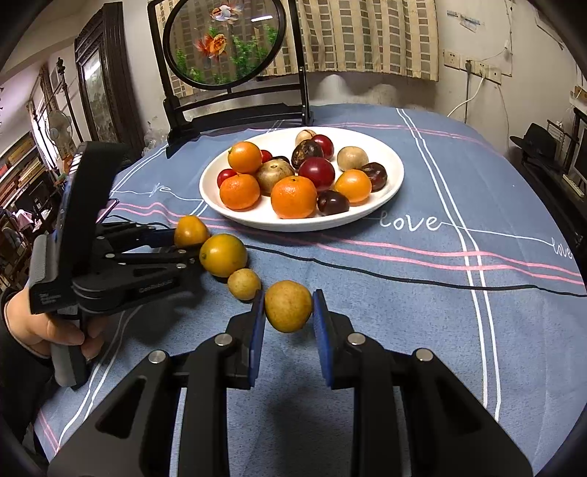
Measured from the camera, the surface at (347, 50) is 668 mm away.
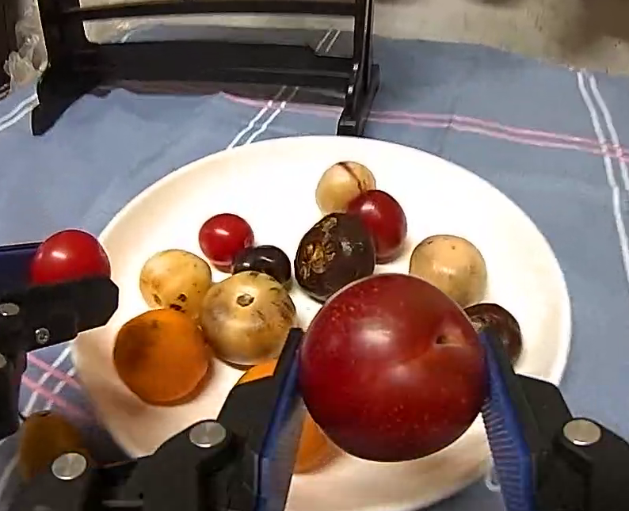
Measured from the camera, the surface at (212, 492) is 73 mm away.
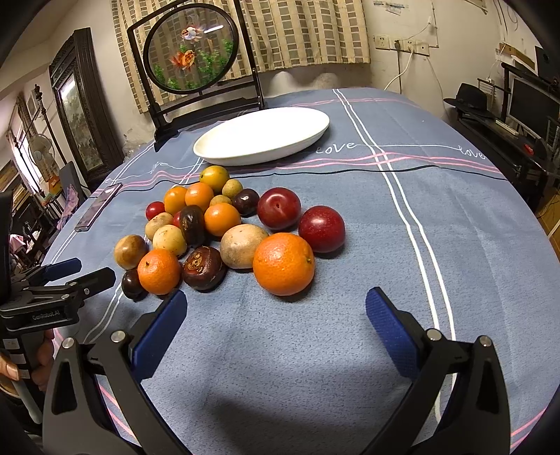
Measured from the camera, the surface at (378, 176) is 237 mm away.
